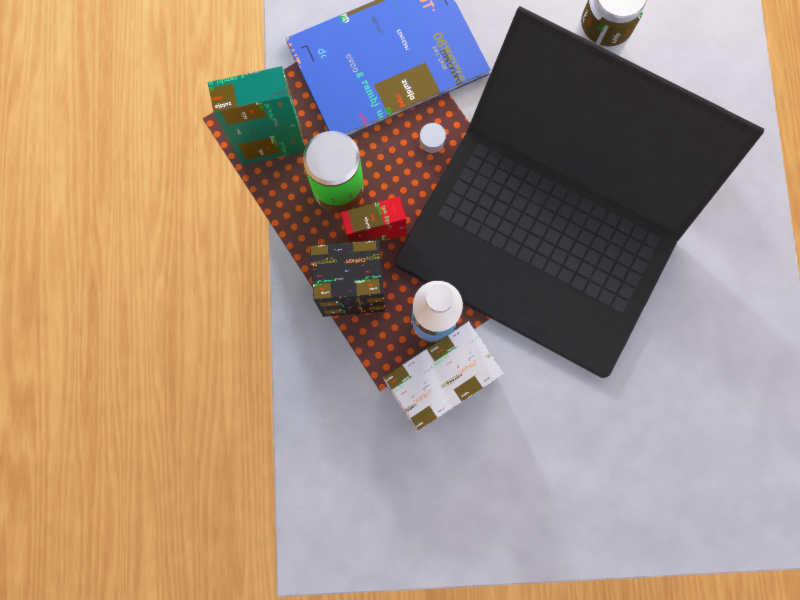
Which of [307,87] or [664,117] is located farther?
[307,87]

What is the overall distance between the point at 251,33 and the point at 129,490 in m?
1.13

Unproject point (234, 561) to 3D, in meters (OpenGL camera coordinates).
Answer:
(-0.367, -0.579, -1.830)

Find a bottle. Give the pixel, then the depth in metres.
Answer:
(436,310), 0.887 metres

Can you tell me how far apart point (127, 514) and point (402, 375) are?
44.86 inches

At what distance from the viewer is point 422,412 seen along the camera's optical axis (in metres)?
0.96

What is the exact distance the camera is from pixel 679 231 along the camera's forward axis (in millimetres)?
1042

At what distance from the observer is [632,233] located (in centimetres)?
105.3

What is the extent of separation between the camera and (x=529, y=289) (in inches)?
40.97

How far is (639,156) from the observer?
99.3 centimetres

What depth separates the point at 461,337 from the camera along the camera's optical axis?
0.98 meters

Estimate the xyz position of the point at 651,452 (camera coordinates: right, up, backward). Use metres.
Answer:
(0.310, -0.188, -1.018)

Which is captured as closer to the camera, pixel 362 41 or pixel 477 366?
pixel 477 366

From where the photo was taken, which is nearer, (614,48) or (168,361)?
(614,48)

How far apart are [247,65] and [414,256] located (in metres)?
1.19

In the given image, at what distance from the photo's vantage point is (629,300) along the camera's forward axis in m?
1.04

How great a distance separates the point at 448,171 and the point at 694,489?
50.0 cm

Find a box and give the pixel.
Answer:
(257, 115)

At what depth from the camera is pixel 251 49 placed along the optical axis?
6.716ft
